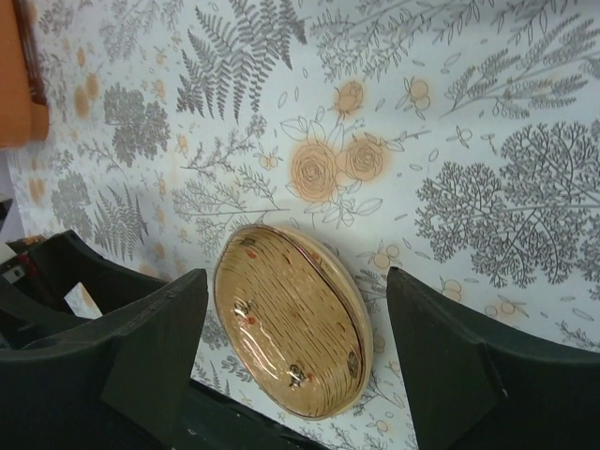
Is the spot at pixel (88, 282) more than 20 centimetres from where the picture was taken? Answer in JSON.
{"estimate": true}

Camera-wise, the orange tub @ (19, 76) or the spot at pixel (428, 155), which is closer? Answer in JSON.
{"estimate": "spot at pixel (428, 155)"}

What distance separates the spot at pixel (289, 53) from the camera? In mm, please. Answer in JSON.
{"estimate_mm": 252}

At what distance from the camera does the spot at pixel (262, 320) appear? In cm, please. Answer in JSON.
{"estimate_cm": 31.3}

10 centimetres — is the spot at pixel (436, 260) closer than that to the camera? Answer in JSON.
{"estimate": false}

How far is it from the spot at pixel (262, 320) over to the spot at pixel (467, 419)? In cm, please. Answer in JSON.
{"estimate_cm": 24.8}

